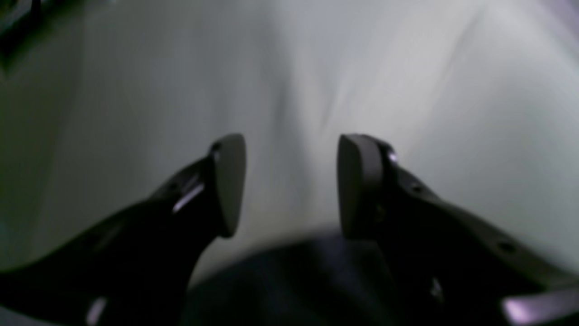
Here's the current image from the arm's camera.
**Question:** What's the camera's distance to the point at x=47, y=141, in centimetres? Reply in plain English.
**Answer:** Measured from the camera, the point at x=47, y=141 is 17.5 cm away.

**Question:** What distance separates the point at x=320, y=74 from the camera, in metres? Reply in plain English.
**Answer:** The estimated depth of the point at x=320, y=74 from the camera is 0.237 m.

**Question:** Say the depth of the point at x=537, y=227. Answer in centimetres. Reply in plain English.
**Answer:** Measured from the camera, the point at x=537, y=227 is 21.1 cm away.

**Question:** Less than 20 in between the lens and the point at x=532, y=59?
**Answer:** yep

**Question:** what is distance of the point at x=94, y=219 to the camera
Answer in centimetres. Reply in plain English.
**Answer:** Looking through the camera, the point at x=94, y=219 is about 16.1 cm away.

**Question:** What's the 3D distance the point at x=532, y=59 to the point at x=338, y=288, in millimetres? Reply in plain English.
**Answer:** As the crow flies, the point at x=532, y=59 to the point at x=338, y=288 is 372 mm.

